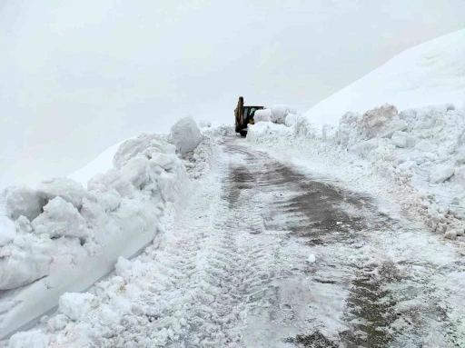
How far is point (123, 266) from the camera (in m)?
3.992
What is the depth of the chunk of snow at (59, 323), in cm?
306.2
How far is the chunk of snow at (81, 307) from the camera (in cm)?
323.4
